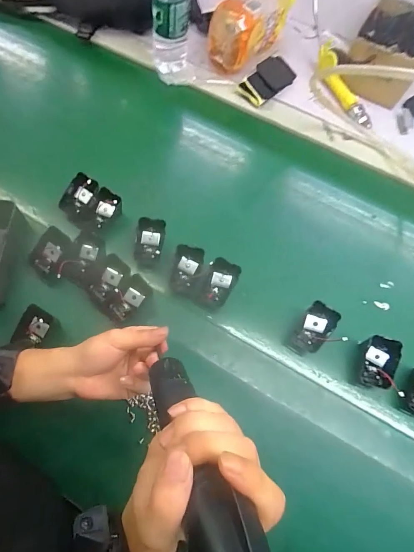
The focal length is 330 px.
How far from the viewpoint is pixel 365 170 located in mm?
648

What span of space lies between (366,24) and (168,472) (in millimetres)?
830

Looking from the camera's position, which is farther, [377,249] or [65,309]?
[377,249]

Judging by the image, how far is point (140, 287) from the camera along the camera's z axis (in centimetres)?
46.4

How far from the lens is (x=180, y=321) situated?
1.614 ft

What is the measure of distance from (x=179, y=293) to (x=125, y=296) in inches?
3.35

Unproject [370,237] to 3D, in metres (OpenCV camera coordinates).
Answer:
(0.271, -0.057, 0.607)

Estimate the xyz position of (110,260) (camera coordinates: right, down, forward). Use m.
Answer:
(-0.146, -0.018, 0.473)

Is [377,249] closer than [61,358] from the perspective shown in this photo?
No

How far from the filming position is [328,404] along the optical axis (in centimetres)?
46.0

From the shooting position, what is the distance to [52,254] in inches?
18.60

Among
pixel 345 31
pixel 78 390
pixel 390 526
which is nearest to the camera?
pixel 78 390

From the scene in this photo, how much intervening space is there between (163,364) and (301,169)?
51.3 centimetres

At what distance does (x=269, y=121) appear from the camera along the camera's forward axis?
2.206 feet

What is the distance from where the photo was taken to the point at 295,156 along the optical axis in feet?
2.17

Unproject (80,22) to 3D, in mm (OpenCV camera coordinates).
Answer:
(-271, -516, 721)

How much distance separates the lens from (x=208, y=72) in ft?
2.27

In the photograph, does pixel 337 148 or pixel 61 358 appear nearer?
pixel 61 358

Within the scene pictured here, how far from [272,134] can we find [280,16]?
0.22 meters

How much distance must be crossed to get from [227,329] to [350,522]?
0.29 meters

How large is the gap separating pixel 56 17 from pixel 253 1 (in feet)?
1.32

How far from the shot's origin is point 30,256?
0.47 metres

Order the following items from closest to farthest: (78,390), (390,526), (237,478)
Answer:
(237,478), (78,390), (390,526)
